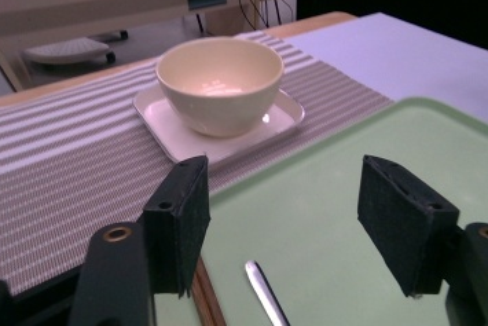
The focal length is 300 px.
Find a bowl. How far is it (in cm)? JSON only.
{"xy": [219, 73], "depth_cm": 33.3}
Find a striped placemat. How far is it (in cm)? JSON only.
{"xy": [68, 164], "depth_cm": 27.8}
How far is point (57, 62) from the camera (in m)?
1.562
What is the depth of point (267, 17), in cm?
179.0
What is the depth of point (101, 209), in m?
0.241
